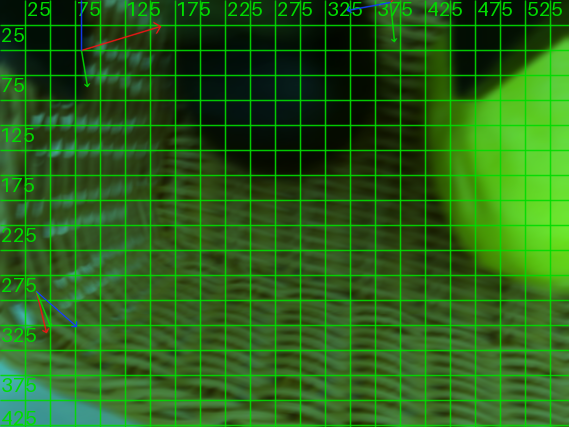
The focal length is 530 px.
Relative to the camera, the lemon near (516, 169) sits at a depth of 12.4cm.
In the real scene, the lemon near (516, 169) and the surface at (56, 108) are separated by 12.8cm, point to point.
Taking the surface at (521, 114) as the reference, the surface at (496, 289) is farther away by 7.0cm.
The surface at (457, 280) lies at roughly 19.5cm from the camera.
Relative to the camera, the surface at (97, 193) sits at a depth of 18.0cm.
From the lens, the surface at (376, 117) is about 19.7cm away.
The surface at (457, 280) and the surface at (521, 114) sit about 8.8cm from each other.
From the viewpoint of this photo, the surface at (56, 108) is 16.1cm away.
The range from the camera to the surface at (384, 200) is 19.9cm.
